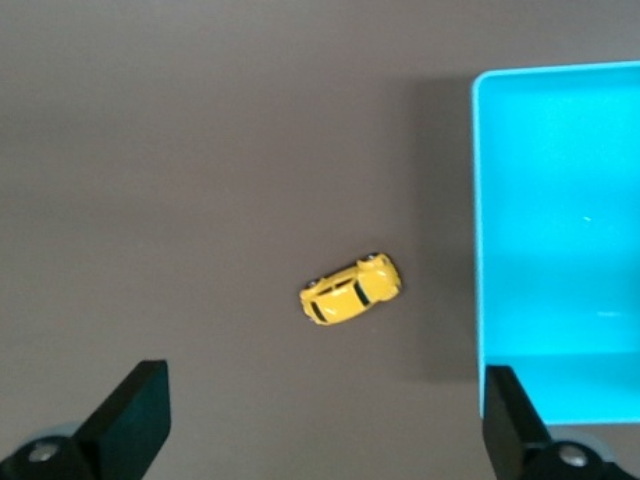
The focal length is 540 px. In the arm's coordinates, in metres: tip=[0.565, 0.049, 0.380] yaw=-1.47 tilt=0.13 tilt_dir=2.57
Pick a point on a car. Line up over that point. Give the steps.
Car: pixel (351, 290)
Spot straight below the gripper: (382, 157)
Offset right in the picture: about -0.030 m
Offset up in the picture: about -0.130 m
Picture right, in the arm's axes = (cos(yaw), sin(yaw)) = (cos(-1.47), sin(-1.47)) = (0.101, -0.995)
Picture up, in the arm's axes = (-sin(yaw), cos(yaw)) = (0.995, 0.101)
Move = offset right * picture right + offset up * picture up = -0.030 * (0.101, -0.995) + (-0.130) * (0.995, 0.101) = (-0.132, 0.017) m
New position = tip + move = (0.565, 0.049) + (-0.132, 0.017) = (0.433, 0.066) m
Distance to move = sqrt((-0.132)^2 + 0.017^2) = 0.133 m
Lined up before moving (within 0.02 m)? 0.133 >= 0.02, so no
